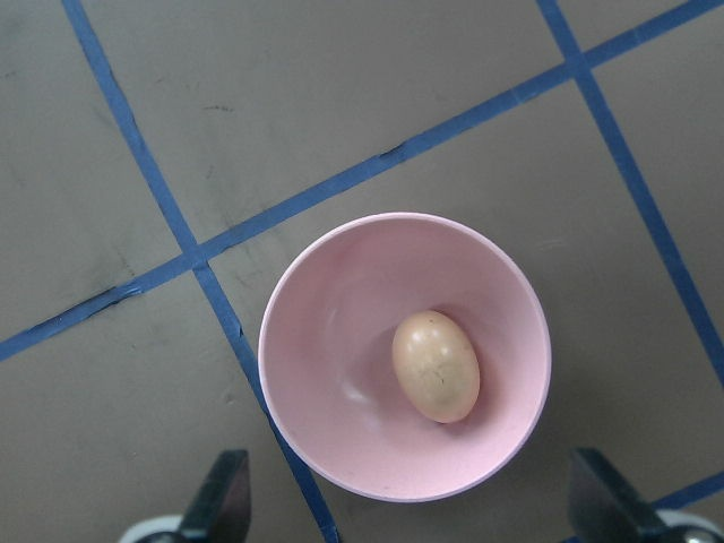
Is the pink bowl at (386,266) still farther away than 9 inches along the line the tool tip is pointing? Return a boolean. False
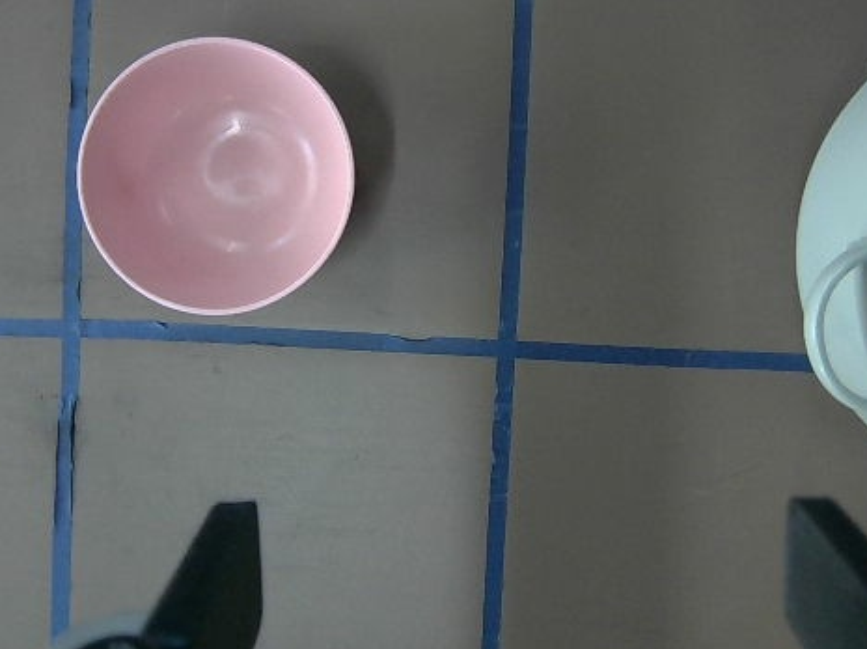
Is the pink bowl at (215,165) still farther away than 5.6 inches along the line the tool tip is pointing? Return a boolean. True
